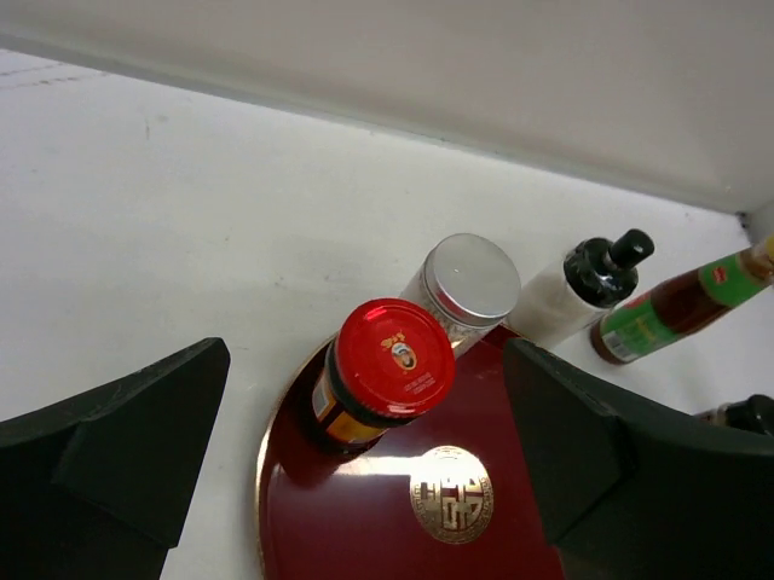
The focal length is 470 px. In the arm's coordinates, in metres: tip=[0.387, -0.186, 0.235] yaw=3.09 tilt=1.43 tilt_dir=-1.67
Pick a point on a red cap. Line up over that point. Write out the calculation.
Red cap: at (393, 349)
Going straight down, the gripper lands at: (267, 470)
Gap right in the picture ≈ 0.043 m
Gap up in the picture ≈ 0.042 m
Picture right, in the arm's axes = (cos(yaw), sin(yaw)) = (cos(3.09), sin(3.09)) = (-0.999, 0.052)
Picture up, in the arm's axes = (-sin(yaw), cos(yaw)) = (-0.052, -0.999)
Move = gap right × picture right + gap up × picture up = 0.043 × (-0.999, 0.052) + 0.042 × (-0.052, -0.999) = (-0.045, -0.040) m
New position = tip + move = (0.387, -0.186) + (-0.045, -0.040) = (0.342, -0.226) m
Distance to move = √((-0.045)² + (-0.040)²) = 0.060 m
Lined up already (within 0.02 m)? 0.060 ≥ 0.02, so no
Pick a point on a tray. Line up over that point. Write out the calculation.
Tray: at (437, 502)
Going straight down, the gripper lands at: (267, 470)
Gap right in the picture ≈ 0.131 m
Gap up in the picture ≈ -0.012 m
Picture right, in the arm's axes = (cos(yaw), sin(yaw)) = (cos(3.09), sin(3.09)) = (-0.999, 0.052)
Picture up, in the arm's axes = (-sin(yaw), cos(yaw)) = (-0.052, -0.999)
Move = gap right × picture right + gap up × picture up = 0.131 × (-0.999, 0.052) + (-0.012) × (-0.052, -0.999) = (-0.130, 0.019) m
New position = tip + move = (0.387, -0.186) + (-0.130, 0.019) = (0.257, -0.167) m
Distance to move = √((-0.130)² + 0.019²) = 0.131 m
Lined up already (within 0.02 m)? 0.131 ≥ 0.02, so no
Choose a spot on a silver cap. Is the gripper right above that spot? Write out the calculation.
Silver cap: at (472, 277)
Going straight down, the gripper lands at: (267, 470)
Gap right in the picture ≈ 0.086 m
Gap up in the picture ≈ 0.087 m
Picture right, in the arm's axes = (cos(yaw), sin(yaw)) = (cos(3.09), sin(3.09)) = (-0.999, 0.052)
Picture up, in the arm's axes = (-sin(yaw), cos(yaw)) = (-0.052, -0.999)
Move = gap right × picture right + gap up × picture up = 0.086 × (-0.999, 0.052) + 0.087 × (-0.052, -0.999) = (-0.090, -0.082) m
New position = tip + move = (0.387, -0.186) + (-0.090, -0.082) = (0.297, -0.268) m
Distance to move = √((-0.090)² + (-0.082)²) = 0.122 m
Lined up (within 0.02 m)? 0.122 ≥ 0.02, so no
